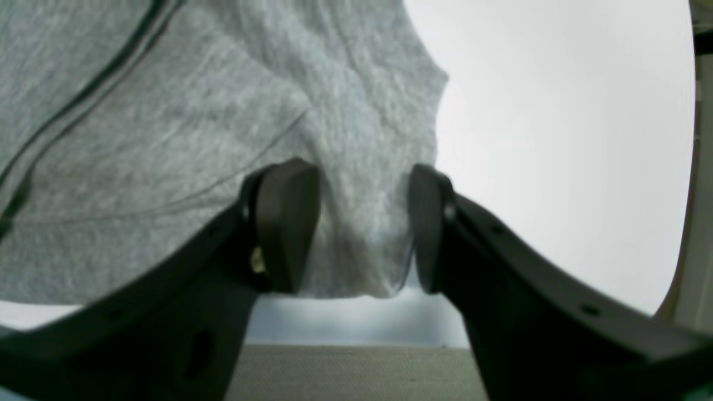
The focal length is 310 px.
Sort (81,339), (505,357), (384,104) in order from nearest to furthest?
(81,339), (505,357), (384,104)

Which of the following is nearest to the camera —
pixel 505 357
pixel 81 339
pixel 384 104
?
pixel 81 339

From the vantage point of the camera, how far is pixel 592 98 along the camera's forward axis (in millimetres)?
150

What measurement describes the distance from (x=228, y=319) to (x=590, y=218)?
0.561 feet

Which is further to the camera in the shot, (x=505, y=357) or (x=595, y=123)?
(x=595, y=123)

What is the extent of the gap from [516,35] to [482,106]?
3.7 centimetres

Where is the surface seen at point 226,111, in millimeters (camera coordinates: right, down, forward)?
(-52, -36, 121)

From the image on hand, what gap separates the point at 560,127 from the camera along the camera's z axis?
150 millimetres

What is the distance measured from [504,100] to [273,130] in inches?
4.27

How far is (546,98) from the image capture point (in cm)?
14.8

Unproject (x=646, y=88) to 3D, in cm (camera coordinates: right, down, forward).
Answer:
(14.5, -5.7, 15.2)

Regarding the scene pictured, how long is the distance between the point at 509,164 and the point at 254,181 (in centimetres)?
12.1

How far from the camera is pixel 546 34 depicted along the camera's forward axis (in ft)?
0.48

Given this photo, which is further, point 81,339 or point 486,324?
point 486,324

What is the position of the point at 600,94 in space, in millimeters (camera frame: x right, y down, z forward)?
(120, -53, 151)

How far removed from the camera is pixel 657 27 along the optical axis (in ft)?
0.49

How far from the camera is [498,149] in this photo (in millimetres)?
148

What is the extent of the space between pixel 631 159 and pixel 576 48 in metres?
0.06

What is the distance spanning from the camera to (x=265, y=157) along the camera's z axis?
4.74 inches

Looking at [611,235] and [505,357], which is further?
[611,235]

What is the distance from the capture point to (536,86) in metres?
0.15

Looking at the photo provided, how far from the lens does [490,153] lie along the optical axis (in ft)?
0.48
